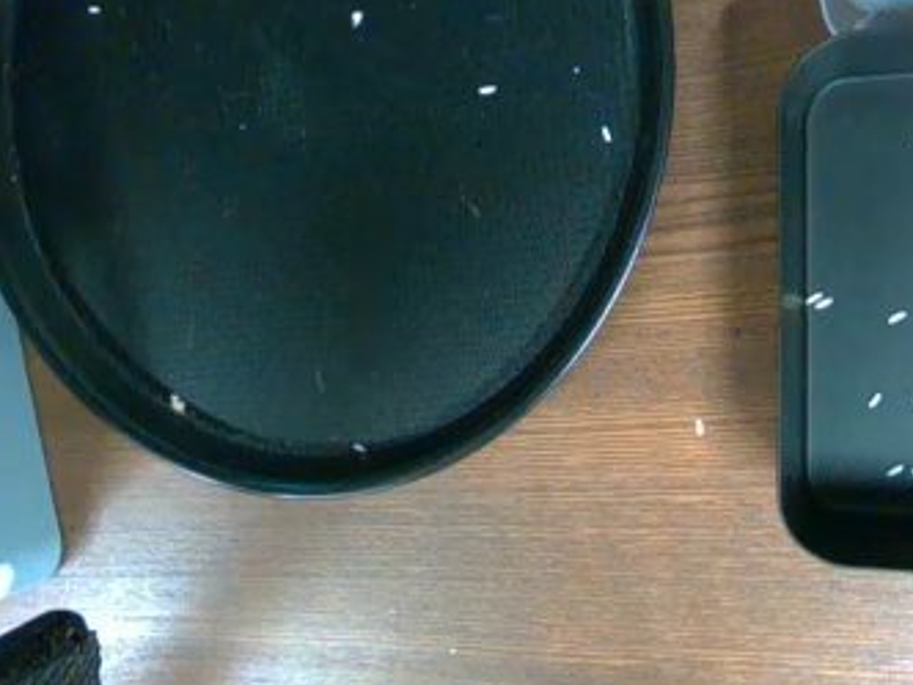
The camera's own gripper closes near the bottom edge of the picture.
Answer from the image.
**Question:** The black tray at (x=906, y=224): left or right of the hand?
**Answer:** right

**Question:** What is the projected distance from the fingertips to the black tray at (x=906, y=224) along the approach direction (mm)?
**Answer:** 256

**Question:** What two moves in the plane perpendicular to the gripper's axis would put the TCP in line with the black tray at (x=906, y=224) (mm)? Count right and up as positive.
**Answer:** (146, -31)

